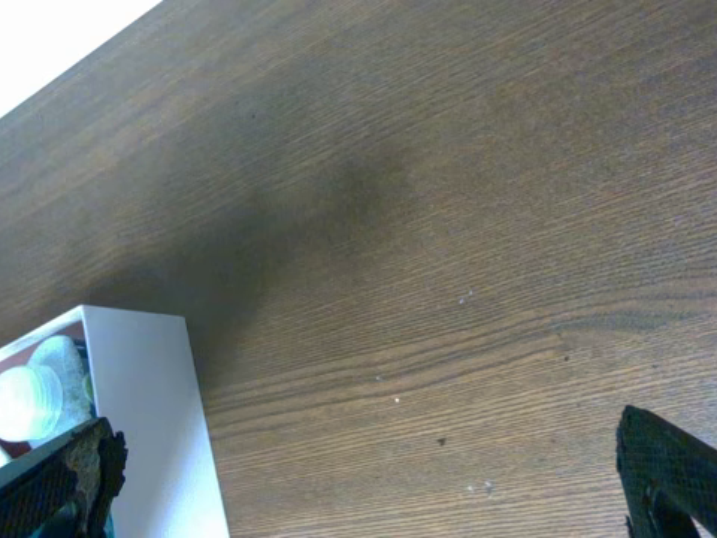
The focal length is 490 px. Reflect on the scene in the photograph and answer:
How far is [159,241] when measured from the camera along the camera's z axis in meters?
0.418

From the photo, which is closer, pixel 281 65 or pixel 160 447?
pixel 160 447

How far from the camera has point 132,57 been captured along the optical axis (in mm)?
479

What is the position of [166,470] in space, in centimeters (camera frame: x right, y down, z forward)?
(-12.7, 13.3, 31.6)

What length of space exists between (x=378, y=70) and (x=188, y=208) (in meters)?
0.193

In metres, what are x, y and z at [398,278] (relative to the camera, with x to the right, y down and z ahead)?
(0.026, 0.006, 0.321)

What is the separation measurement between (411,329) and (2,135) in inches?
21.73

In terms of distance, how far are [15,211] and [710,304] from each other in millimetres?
621

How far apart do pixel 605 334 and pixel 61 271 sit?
472 millimetres

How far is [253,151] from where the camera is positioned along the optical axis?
391mm

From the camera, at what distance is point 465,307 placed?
11.78 inches

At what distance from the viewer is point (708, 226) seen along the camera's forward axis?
25.4 cm

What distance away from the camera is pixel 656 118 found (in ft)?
0.895

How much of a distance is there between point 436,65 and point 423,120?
1.61 inches

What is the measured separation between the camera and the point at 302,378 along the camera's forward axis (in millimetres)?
337

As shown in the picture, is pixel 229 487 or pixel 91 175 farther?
pixel 91 175

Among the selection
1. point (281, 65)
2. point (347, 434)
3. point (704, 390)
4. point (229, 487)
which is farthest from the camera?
point (281, 65)

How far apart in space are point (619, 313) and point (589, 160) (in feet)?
0.294

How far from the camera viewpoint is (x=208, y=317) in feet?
1.248

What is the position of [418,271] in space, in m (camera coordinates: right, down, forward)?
(0.039, 0.001, 0.315)

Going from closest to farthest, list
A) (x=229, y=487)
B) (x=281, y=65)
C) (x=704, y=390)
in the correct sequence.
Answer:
(x=704, y=390)
(x=229, y=487)
(x=281, y=65)

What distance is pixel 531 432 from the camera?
0.892ft
